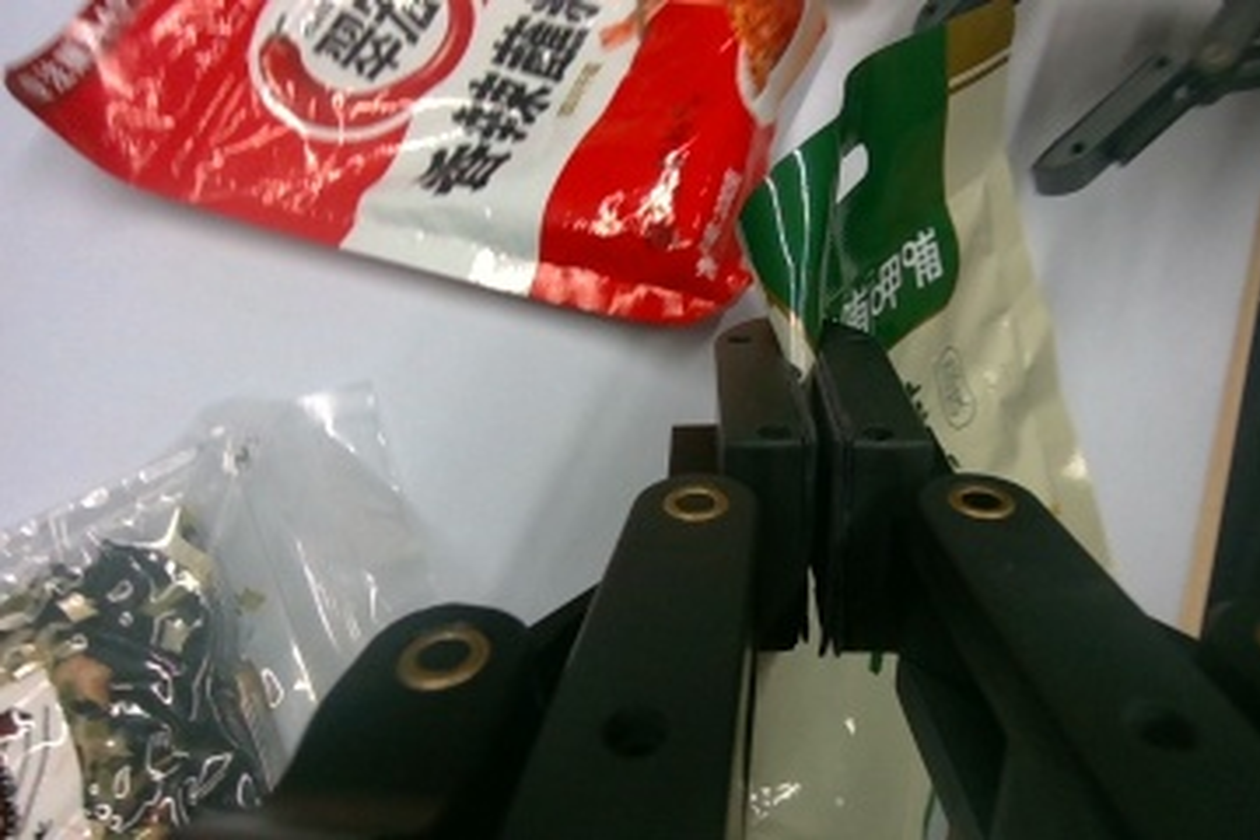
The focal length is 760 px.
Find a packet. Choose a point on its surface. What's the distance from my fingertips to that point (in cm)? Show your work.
Where the fingertips would meet: at (775, 387), depth ~ 10.8 cm
Packet: at (512, 145), depth ~ 23.3 cm
Ahead = object depth - fingertip depth = 23.3 - 10.8 = 12.5 cm
Right of the fingertips ~ -7.5 cm
Down from the fingertips ~ -8.0 cm
Total distance = sqrt(ahead**2 + right**2 + down**2) = sqrt(12.5**2 + (-7.5)**2 + (-8.0)**2) = 16.6 cm
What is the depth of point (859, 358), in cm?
10.4
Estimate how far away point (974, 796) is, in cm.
6.9
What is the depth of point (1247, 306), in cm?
24.8
